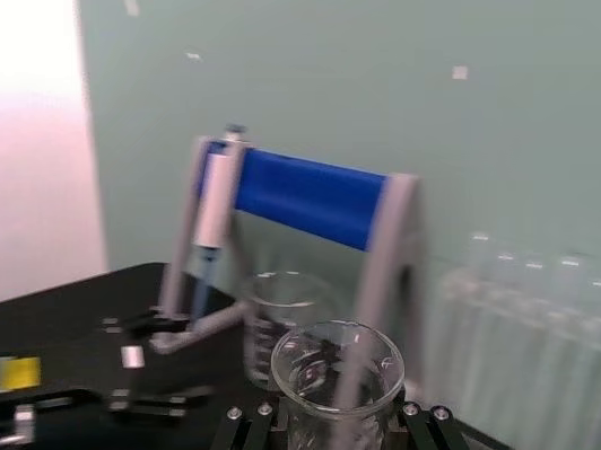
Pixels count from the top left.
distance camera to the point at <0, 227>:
0.907 metres.
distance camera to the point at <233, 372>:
0.542 metres.
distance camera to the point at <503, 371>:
0.433 metres.
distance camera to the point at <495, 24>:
0.378 metres.
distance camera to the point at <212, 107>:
0.669 metres.
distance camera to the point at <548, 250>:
0.384 metres.
